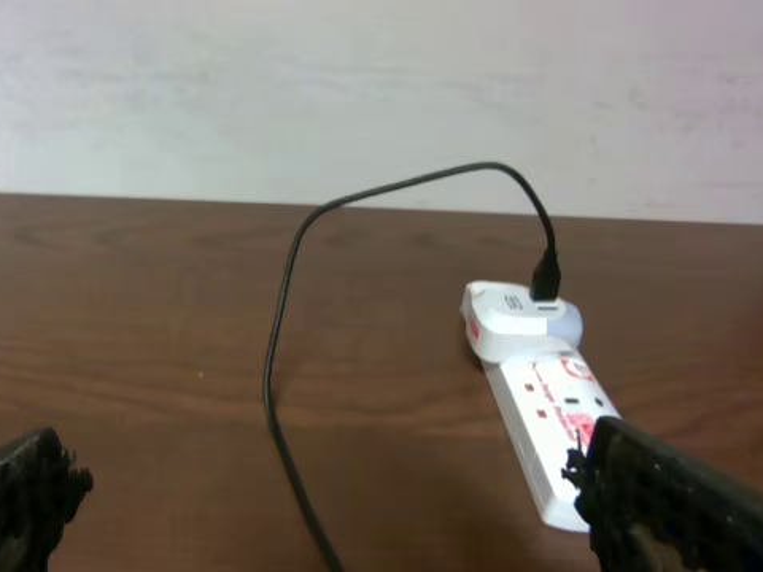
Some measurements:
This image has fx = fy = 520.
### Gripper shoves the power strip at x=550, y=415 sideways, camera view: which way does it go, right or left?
right

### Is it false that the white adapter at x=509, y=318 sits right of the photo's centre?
no

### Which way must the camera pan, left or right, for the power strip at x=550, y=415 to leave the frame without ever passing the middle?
left

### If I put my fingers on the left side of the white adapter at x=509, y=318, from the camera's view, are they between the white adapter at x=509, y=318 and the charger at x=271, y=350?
yes

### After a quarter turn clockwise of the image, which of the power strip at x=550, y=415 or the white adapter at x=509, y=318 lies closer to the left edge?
the power strip

